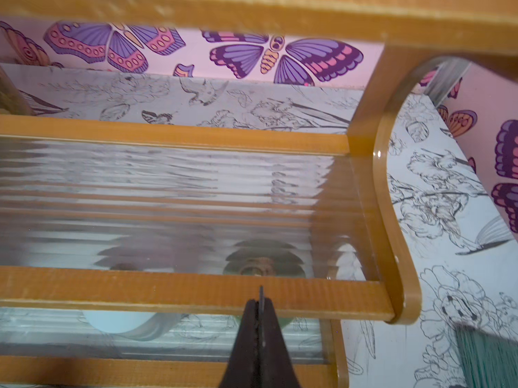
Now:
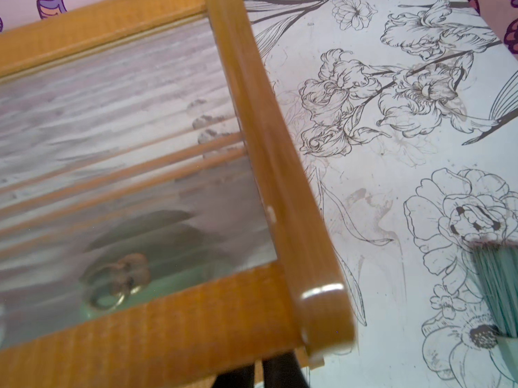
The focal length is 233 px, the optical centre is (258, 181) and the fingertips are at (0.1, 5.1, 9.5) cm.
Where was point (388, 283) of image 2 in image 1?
[394, 333]
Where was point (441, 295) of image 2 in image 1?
[431, 353]
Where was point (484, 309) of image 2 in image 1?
[460, 373]
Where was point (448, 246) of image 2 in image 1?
[439, 320]
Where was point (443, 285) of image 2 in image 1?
[433, 347]
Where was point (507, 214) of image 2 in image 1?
[482, 312]
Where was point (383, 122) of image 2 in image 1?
[402, 221]
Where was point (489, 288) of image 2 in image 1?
[465, 359]
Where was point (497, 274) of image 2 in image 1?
[472, 350]
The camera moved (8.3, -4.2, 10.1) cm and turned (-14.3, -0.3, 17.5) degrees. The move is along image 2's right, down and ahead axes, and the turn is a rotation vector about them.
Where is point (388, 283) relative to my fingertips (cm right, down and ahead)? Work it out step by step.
Same point in image 1: (394, 333)
Lens distortion: small, but non-square pixels can throw off triangulation
Estimated depth ~ 19.8 cm
Right of the camera ~ 11.1 cm
Down from the camera ~ 8.1 cm
From the fingertips = (right, down, depth) - fingertips = (11.1, 8.1, 19.8) - (0.1, 5.1, 9.5) = (11.0, 3.0, 10.3) cm
Would closing now pinch that exact spot? no
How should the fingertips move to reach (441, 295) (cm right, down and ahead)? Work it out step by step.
Same point in image 1: (431, 353)
Lens distortion: small, but non-square pixels can throw off triangulation
Estimated depth ~ 19.1 cm
Right of the camera ~ 15.1 cm
Down from the camera ~ 8.8 cm
From the fingertips = (right, down, depth) - fingertips = (15.1, 8.8, 19.1) - (0.1, 5.1, 9.5) = (15.0, 3.7, 9.6) cm
Would closing now pinch that exact spot? no
